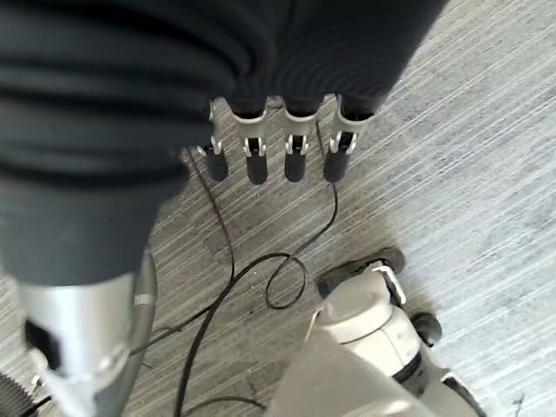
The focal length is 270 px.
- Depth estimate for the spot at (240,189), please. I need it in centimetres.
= 61.9
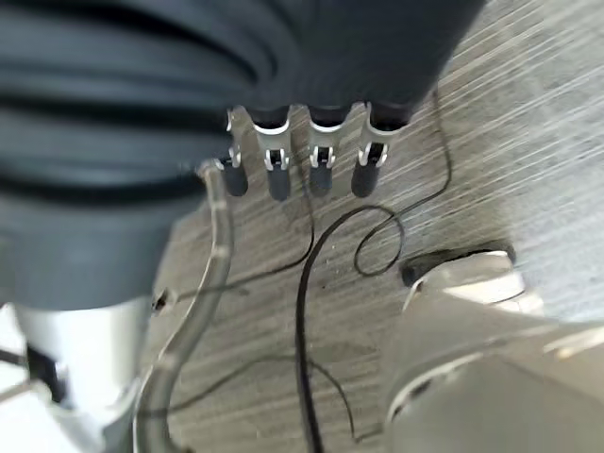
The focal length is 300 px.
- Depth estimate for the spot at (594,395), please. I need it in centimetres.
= 10.3
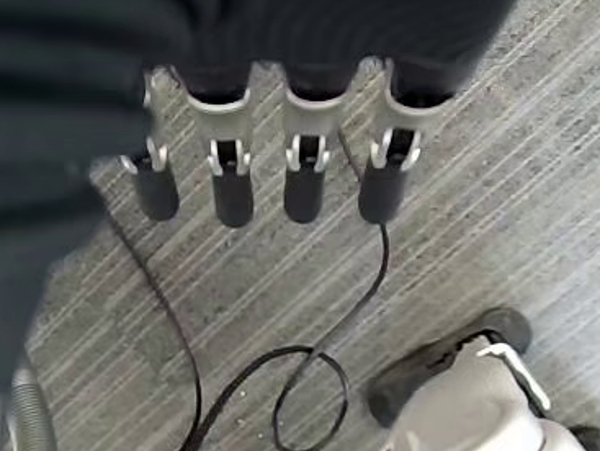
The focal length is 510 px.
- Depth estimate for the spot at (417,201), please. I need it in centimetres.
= 56.8
